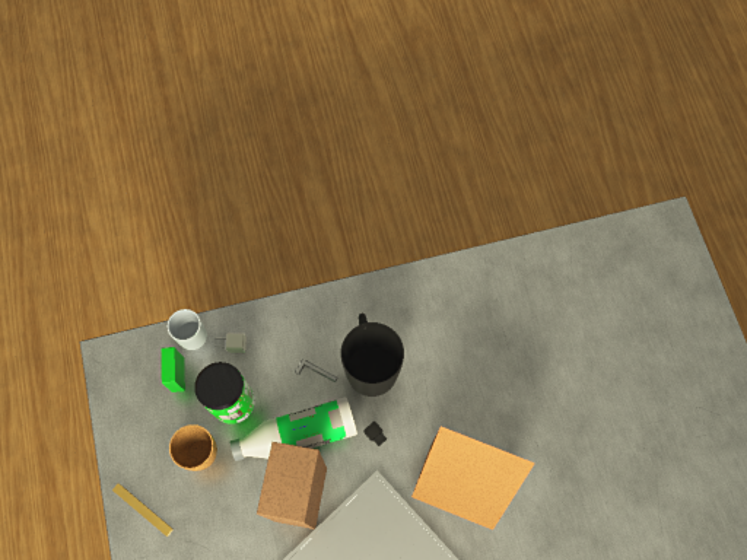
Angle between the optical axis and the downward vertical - 19 deg
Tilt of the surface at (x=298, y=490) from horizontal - 0 deg
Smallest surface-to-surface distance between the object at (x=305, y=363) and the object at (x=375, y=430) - 8.3 cm
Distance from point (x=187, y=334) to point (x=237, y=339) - 8.2 cm
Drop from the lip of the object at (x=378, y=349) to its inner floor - 11.1 cm
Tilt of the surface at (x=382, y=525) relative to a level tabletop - 0 deg
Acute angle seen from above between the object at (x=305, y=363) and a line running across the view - 29 deg
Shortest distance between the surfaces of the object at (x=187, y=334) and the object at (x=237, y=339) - 1.5 cm
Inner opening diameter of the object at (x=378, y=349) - 8.5 cm
